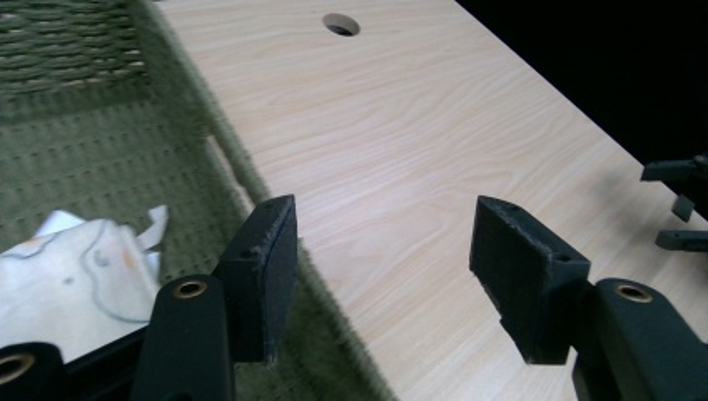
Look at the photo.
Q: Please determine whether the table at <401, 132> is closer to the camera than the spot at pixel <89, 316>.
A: Nope.
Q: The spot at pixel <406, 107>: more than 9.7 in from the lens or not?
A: Yep.
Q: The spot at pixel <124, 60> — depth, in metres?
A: 0.301 m, roughly.
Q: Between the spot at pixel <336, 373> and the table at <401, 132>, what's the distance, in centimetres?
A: Just about 27.0 cm.
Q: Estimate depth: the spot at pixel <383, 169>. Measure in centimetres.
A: It's about 34.9 cm away.
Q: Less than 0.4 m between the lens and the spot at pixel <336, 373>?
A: Yep.
